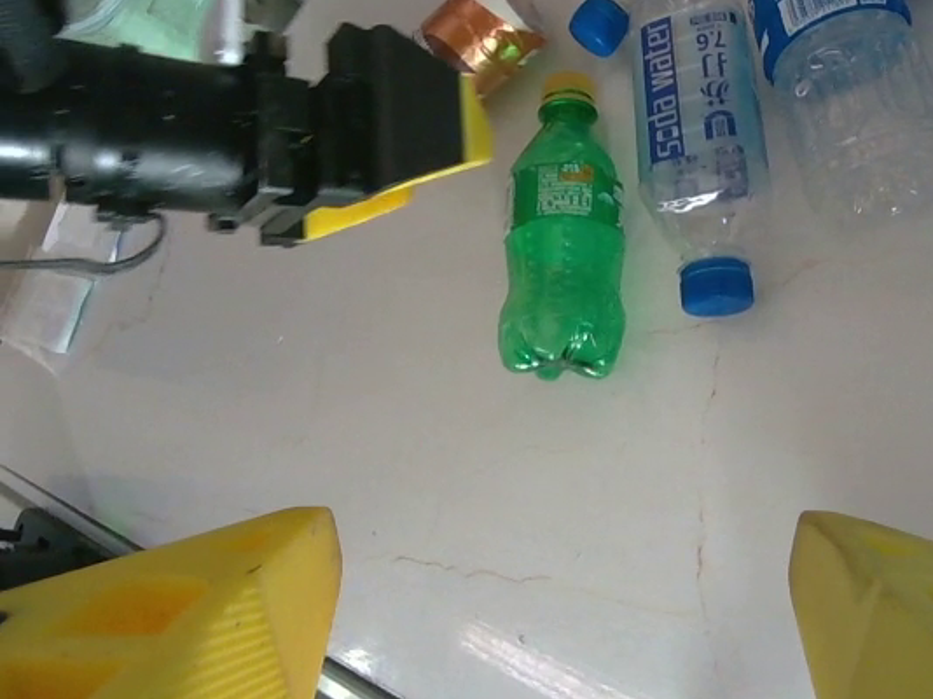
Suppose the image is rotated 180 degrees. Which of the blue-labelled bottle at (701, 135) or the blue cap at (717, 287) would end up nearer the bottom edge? the blue-labelled bottle
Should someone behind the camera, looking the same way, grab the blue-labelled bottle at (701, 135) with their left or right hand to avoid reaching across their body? right
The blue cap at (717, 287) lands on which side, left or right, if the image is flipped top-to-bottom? right
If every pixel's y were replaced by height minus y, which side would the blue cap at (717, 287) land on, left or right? right
